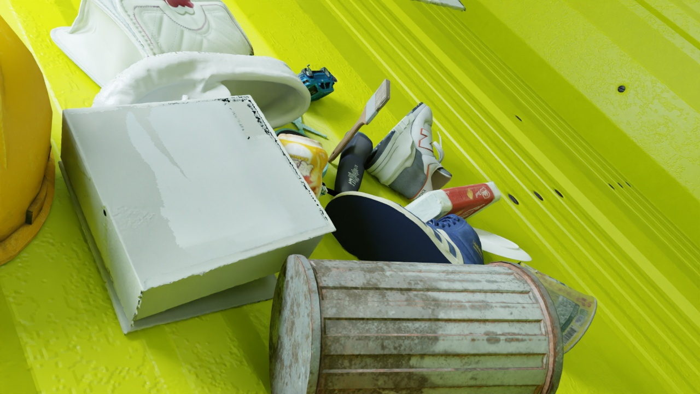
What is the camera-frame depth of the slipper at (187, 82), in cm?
52.4
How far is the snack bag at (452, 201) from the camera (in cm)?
75.6
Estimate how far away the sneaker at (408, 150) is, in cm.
81.9
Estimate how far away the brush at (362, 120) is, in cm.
66.8
